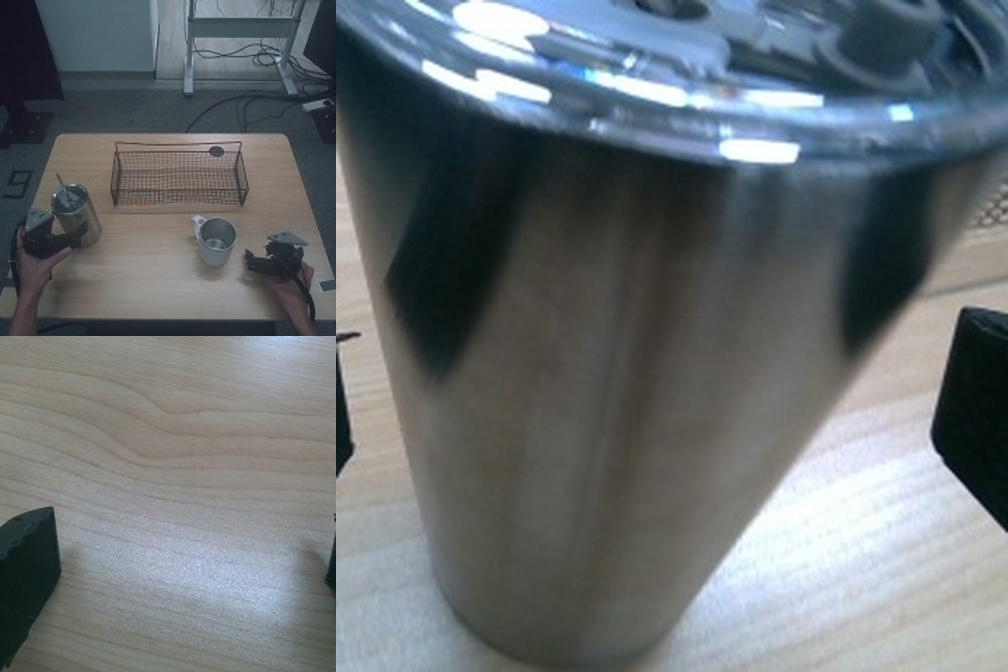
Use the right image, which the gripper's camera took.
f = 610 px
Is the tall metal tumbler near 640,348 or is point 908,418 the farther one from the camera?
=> point 908,418
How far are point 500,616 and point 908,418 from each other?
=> approximately 17.7 centimeters
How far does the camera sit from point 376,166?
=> approximately 6.2 centimeters
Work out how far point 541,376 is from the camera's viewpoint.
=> approximately 7.2 centimeters
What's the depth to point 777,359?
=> approximately 7.3 centimeters
